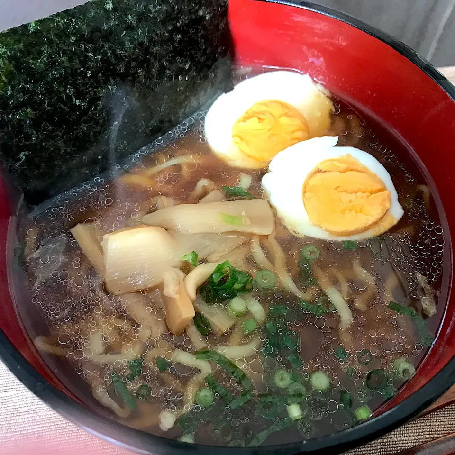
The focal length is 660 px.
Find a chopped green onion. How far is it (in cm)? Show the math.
Position in the image: (226, 366)
Opposite edges: (196, 350), (252, 384)
Size in the image = sqrt((252 - 196)^2 + (384 - 350)^2) = 66 px
True size ≈ 2.1 cm
Distance = focal length * true size / size in the image = 660 * 2.1 / 66 = 21.0 cm
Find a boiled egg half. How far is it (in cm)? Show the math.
Position in the image: (332, 191)
Opposite edges: (268, 173), (403, 213)
Size in the image = sqrt((403 - 268)^2 + (213 - 173)^2) = 141 px
True size ≈ 5.2 cm
Distance = focal length * true size / size in the image = 660 * 5.2 / 141 = 24.3 cm
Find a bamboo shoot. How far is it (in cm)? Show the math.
Position in the image: (216, 217)
Opposite edges: (142, 219), (273, 216)
Size in the image = sqrt((273 - 142)^2 + (219 - 216)^2) = 131 px
True size ≈ 4.7 cm
Distance = focal length * true size / size in the image = 660 * 4.7 / 131 = 23.7 cm
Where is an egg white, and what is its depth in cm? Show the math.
Position in the image: (296, 176)
Opposite edges: (262, 181), (394, 187)
Size in the image = sqrt((394 - 262)^2 + (187 - 181)^2) = 132 px
True size ≈ 5.0 cm
Distance = focal length * true size / size in the image = 660 * 5.0 / 132 = 25.0 cm
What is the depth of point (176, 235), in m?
0.230
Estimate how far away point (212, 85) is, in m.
0.274
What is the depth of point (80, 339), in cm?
22.1
